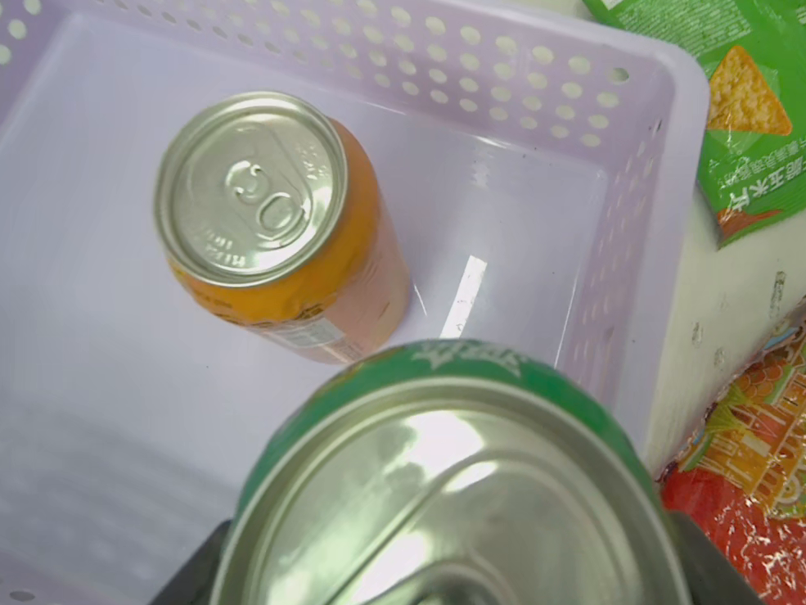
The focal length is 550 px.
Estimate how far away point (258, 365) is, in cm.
24.9
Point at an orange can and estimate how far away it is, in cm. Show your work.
Pixel: (276, 228)
Endpoints: (173, 270), (381, 199)
Size in pixels = √((381 − 173)² + (270 − 199)²) = 220 px
Real size ≈ 6.1 cm
Distance from the camera = focal length × real size ÷ size in pixels = 550 × 6.1 ÷ 220 = 15.2 cm
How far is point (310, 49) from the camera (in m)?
0.259
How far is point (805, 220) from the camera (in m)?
0.260
